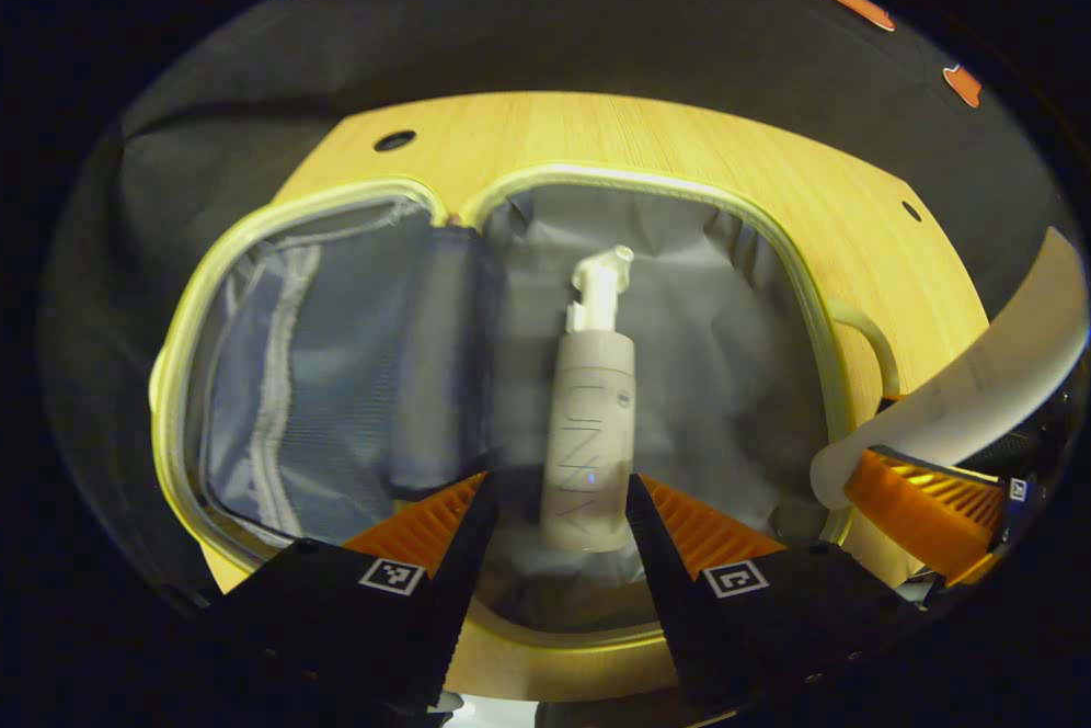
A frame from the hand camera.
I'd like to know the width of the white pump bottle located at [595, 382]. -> I'd estimate 4.1 cm.
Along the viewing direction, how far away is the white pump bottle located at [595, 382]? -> Roughly 16.6 cm.
